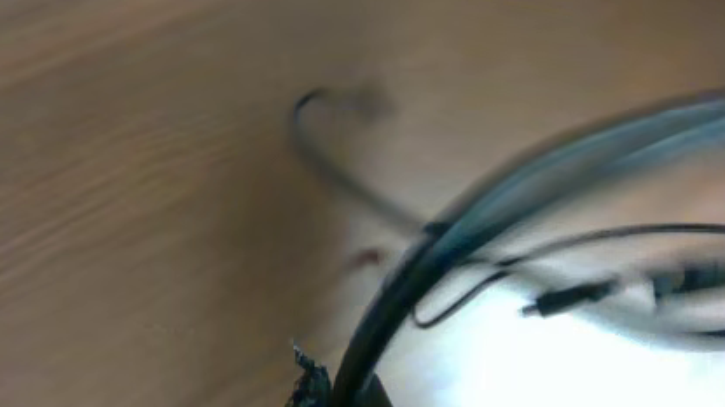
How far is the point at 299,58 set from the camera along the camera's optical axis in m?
0.413

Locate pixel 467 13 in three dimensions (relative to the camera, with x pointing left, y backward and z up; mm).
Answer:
(-88, -480, 161)

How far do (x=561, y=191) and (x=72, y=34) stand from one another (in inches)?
15.74

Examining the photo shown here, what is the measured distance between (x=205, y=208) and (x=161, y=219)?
29 mm

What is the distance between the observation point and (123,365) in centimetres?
34.3

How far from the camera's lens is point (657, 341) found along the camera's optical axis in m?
0.527

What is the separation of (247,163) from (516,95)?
244 mm

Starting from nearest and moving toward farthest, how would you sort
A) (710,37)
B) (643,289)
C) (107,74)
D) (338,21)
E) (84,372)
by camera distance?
1. (84,372)
2. (107,74)
3. (338,21)
4. (643,289)
5. (710,37)

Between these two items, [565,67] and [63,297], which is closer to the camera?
[63,297]

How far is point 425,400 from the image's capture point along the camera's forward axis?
424mm

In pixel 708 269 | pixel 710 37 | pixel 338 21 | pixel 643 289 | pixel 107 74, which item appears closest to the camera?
pixel 107 74

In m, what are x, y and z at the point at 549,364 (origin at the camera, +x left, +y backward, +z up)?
(-0.155, -0.474, -0.133)

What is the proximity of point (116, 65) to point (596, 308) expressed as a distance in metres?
0.430

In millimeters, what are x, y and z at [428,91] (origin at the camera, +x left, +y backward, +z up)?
(-53, -455, 90)

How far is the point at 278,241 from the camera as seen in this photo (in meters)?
0.392

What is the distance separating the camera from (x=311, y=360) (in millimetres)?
392

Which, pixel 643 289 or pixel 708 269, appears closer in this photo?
pixel 643 289

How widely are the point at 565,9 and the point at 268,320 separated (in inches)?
15.28

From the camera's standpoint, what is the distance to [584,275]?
1.641 feet

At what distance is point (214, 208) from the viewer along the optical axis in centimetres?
37.6

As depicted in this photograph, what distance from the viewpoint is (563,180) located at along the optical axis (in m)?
0.503

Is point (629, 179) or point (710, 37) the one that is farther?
point (710, 37)

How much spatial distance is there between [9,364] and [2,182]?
0.346 feet
